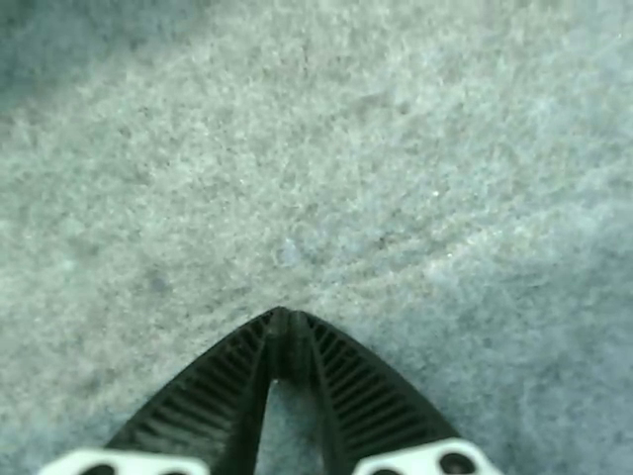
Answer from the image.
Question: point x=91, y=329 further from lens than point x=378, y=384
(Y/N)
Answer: Y

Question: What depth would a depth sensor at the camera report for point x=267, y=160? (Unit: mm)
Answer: about 118 mm

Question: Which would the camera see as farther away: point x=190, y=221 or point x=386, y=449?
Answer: point x=190, y=221

